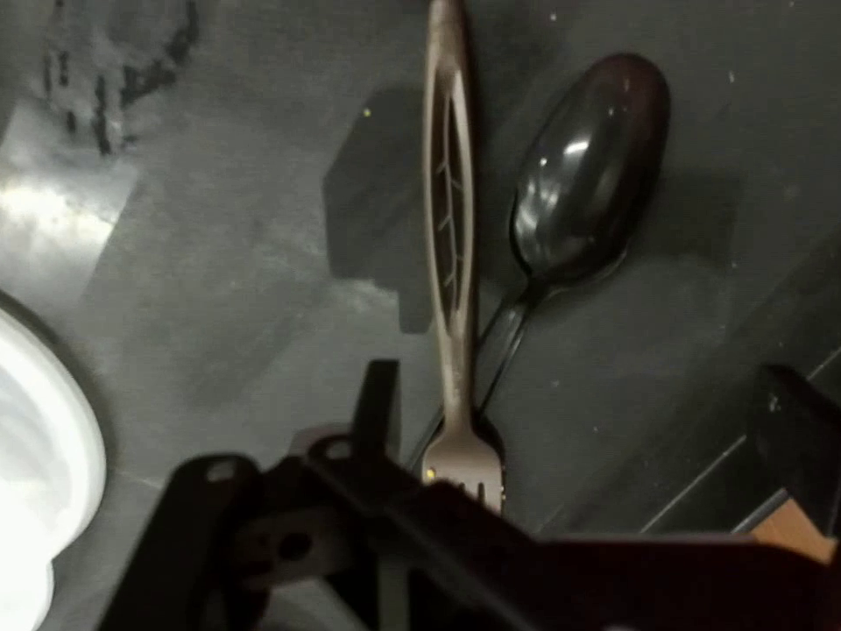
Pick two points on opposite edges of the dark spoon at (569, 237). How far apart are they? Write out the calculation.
Actual span ≈ 3.2 cm
Opposite edges: (512, 213), (621, 260)
Span in pixels = √((621 − 512)² + (260 − 213)²) = 119 px
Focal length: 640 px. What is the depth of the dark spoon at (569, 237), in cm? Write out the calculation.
Distance = focal length × actual span ÷ span in pixels = 640 × 3.2 ÷ 119 = 17.2 cm
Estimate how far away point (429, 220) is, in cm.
16.8
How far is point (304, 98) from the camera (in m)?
0.159
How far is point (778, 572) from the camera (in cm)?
8.8
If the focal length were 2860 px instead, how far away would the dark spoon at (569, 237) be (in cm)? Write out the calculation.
Distance = focal length × actual span ÷ span in pixels = 2860 × 3.2 ÷ 119 = 76.9 cm
